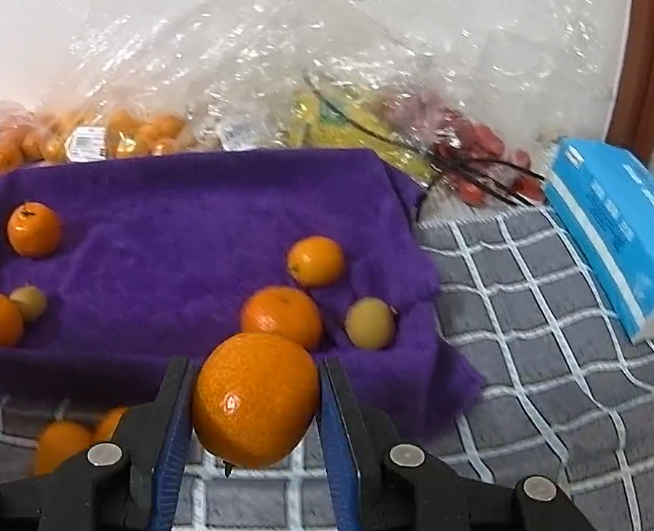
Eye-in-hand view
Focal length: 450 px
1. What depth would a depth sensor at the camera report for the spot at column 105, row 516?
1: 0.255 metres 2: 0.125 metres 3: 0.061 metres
3
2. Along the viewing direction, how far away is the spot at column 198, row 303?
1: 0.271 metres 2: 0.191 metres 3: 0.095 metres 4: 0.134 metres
1
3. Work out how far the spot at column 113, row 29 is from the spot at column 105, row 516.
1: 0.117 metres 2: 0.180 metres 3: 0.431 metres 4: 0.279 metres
3
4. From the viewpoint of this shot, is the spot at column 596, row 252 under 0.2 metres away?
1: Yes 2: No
2
